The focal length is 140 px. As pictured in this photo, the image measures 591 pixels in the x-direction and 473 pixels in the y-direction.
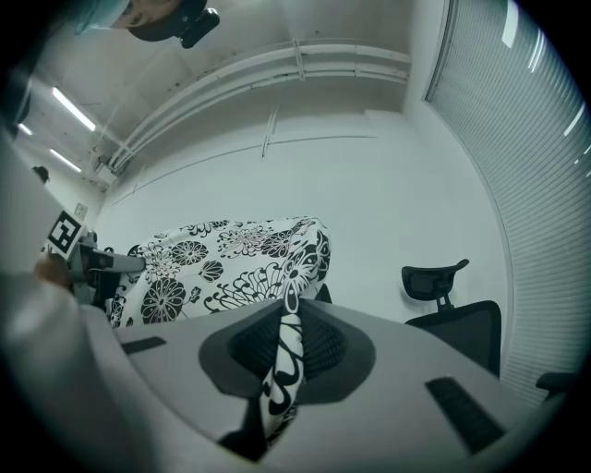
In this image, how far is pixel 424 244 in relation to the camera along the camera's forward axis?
24.3cm
